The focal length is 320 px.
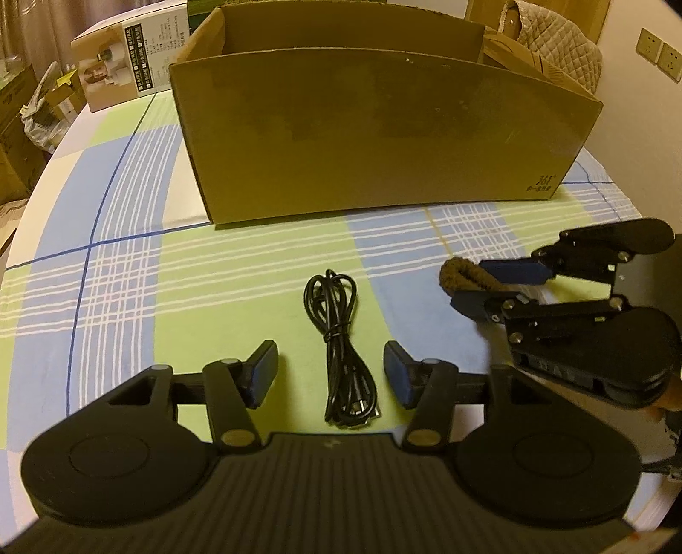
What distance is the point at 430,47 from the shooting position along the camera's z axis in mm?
327

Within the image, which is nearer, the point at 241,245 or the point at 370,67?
the point at 370,67

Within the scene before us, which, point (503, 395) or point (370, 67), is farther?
point (370, 67)

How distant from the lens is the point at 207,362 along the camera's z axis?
0.182 m

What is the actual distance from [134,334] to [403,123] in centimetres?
23.1

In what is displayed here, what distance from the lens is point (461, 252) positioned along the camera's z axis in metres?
0.243

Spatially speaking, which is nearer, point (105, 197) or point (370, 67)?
point (370, 67)

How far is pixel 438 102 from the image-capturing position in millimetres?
177

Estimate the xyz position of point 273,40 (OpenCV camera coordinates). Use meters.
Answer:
(-0.068, -0.267, 0.294)

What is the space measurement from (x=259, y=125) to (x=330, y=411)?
168mm

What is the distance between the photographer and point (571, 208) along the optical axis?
0.962 ft

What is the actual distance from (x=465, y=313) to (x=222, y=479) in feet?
0.617

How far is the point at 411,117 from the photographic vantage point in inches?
7.32

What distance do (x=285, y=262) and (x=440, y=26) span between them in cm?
35.8

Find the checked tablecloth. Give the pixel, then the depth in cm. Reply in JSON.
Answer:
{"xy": [128, 264], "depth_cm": 21.7}

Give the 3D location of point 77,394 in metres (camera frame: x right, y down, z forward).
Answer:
(-0.174, 0.085, 0.154)

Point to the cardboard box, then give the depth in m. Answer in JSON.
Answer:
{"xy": [384, 140], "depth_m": 0.200}

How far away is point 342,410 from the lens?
0.163m

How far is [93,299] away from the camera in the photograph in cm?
19.6

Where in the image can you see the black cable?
(341, 341)
